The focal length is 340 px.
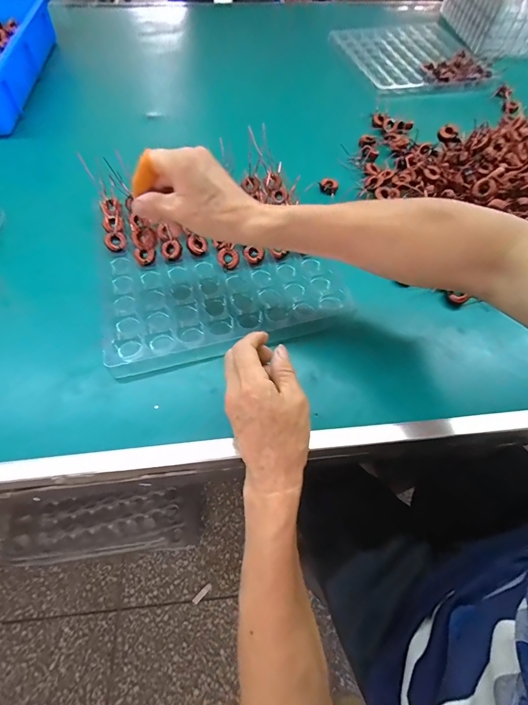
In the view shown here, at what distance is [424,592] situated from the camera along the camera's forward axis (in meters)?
0.373

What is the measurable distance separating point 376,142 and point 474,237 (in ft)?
1.309

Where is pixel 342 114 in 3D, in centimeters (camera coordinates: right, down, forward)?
(15.1, -45.4, 64.7)

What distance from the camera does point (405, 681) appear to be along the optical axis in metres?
0.333

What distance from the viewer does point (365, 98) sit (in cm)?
64.7

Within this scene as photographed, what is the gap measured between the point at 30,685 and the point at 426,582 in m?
0.932

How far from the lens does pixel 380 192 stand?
19.33 inches

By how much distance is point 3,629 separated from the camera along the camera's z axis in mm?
805

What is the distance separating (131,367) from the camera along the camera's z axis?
0.358 metres

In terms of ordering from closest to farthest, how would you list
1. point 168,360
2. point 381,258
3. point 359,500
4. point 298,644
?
point 298,644
point 381,258
point 168,360
point 359,500

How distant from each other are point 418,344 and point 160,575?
0.870 meters

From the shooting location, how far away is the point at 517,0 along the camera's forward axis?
712 mm

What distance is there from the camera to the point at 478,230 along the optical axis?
0.273 metres

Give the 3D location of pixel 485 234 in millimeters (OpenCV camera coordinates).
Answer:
(177, -94, 270)

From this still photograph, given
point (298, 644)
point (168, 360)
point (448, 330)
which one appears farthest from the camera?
point (448, 330)

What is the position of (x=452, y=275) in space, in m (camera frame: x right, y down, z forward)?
(0.170, -0.069, 0.305)

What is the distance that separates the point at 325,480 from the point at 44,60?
95.8 centimetres

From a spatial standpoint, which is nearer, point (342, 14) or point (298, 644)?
point (298, 644)

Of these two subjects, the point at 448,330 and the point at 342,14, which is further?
the point at 342,14

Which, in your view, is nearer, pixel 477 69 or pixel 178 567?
pixel 477 69

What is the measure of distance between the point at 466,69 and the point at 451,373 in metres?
0.716

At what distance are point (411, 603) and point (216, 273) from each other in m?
0.440

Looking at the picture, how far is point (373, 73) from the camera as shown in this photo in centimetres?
70.7
